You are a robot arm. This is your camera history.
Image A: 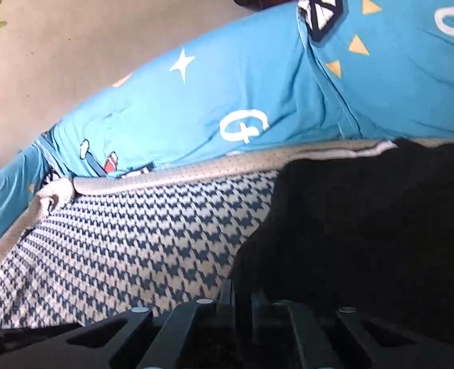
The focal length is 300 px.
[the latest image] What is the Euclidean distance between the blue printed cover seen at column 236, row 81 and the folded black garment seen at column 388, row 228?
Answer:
They're about 10.3 inches apart.
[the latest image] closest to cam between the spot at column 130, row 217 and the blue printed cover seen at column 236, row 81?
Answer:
The nearer one is the blue printed cover seen at column 236, row 81.
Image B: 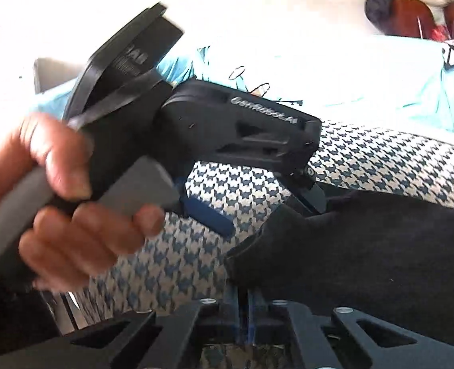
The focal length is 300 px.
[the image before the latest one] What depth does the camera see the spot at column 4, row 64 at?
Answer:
The camera is 32.6 inches from the spot at column 4, row 64.
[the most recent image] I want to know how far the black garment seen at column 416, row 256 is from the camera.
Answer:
It's about 7.9 inches away.
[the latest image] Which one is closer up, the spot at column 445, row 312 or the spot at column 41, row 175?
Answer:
Pretty sure it's the spot at column 41, row 175.
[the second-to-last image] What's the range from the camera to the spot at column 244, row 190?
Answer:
Roughly 12.8 inches.
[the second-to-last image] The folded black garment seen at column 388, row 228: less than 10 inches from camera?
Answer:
yep
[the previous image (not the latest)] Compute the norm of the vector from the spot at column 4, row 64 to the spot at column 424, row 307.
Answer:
They're about 51.1 inches apart.
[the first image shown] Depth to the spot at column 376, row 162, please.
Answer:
The camera is 8.1 inches from the spot at column 376, row 162.
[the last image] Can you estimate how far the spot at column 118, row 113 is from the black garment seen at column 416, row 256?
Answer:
Approximately 9.3 inches.
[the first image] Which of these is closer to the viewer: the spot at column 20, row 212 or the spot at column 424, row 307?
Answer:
I'd say the spot at column 424, row 307.
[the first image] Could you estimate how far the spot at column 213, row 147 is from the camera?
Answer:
Its depth is about 16.2 inches.
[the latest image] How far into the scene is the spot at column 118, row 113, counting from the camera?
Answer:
6.0 inches from the camera.
